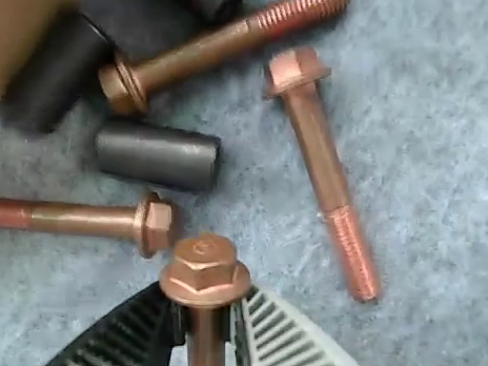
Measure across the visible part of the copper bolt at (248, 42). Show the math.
True size ~ 7.3 cm
Edge pixels: (103, 92), (343, 10)
Apparent size = sqrt((343 - 103)**2 + (92 - 10)**2) = 254 px
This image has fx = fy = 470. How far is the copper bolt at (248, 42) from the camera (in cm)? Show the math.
Depth = focal length * true size / apparent size = 470 * 7.3 / 254 = 13.5 cm
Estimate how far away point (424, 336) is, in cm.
14.9
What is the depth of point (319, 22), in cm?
14.1
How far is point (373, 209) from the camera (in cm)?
14.6
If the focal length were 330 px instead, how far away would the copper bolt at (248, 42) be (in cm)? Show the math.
Depth = focal length * true size / apparent size = 330 * 7.3 / 254 = 9.5 cm
